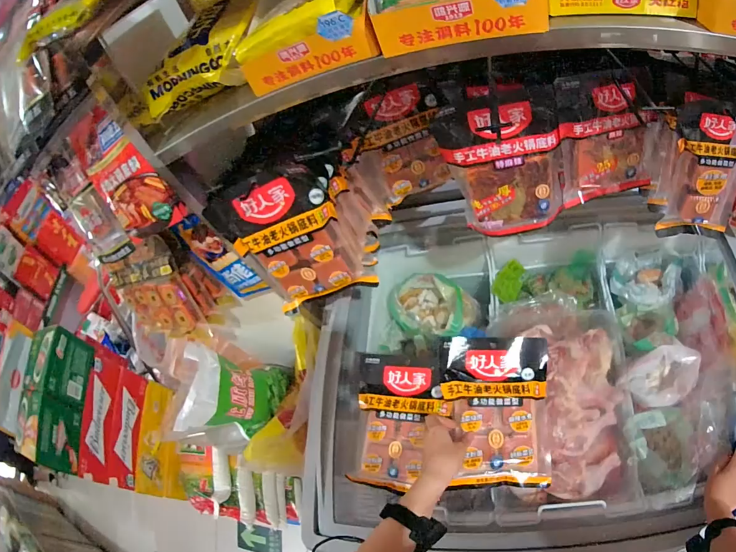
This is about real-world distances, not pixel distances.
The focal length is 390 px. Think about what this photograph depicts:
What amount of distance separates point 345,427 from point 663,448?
706mm

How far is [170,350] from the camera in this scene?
1381 millimetres

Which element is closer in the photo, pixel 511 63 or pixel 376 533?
pixel 376 533

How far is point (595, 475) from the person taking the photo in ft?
1.892

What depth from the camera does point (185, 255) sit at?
740mm

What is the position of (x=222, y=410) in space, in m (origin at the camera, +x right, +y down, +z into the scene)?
(-0.385, 0.320, 0.880)

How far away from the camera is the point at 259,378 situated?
102.4 centimetres

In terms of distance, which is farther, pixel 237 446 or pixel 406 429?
pixel 237 446

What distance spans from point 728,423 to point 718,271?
373mm

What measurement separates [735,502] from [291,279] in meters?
0.834

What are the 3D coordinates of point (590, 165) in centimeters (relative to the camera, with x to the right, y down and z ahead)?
(32.5, -17.6, 49.2)

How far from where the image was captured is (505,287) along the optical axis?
92.6cm

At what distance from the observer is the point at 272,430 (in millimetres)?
739

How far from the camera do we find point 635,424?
572 mm

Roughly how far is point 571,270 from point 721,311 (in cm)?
40.2

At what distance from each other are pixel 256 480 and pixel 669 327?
135.1 centimetres

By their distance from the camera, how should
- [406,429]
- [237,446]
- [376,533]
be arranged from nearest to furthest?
[376,533] < [406,429] < [237,446]

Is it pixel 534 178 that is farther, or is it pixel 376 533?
pixel 534 178

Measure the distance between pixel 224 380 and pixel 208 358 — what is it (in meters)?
0.069

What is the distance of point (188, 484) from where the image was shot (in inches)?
42.31

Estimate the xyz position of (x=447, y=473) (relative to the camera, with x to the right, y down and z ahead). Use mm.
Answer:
(93, 260, 450)

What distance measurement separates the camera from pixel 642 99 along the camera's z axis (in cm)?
39.4

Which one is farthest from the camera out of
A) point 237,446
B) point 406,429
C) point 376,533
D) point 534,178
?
point 237,446
